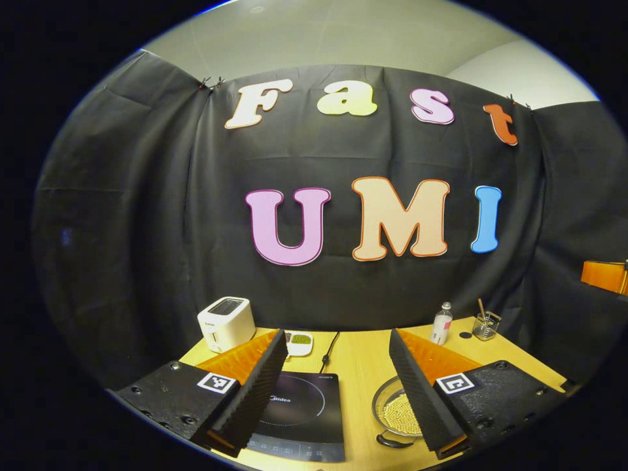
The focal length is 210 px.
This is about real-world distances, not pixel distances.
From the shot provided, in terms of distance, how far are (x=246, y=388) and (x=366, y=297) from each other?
0.682 metres

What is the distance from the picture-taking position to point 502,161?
1.823 feet

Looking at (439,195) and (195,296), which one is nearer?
(439,195)

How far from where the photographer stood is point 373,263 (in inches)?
26.70

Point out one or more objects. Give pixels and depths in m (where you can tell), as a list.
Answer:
- pot (395, 413)
- wooden table (357, 360): 0.527 m
- induction cooktop (303, 413)

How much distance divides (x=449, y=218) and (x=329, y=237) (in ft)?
1.425

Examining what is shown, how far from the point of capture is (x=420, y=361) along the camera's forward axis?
0.273 ft

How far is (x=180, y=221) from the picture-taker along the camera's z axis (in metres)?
0.749

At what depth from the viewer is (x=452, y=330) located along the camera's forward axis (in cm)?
61.8

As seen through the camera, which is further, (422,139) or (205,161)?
(205,161)

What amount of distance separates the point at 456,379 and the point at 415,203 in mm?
675

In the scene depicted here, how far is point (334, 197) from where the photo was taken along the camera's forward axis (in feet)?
2.226

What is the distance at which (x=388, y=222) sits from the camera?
0.651 meters

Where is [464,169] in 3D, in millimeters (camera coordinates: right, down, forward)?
(551, -291, 599)

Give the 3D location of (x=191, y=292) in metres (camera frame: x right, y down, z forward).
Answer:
(-0.536, 0.267, 0.762)

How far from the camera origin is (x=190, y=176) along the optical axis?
755 mm

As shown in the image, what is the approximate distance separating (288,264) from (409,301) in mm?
464
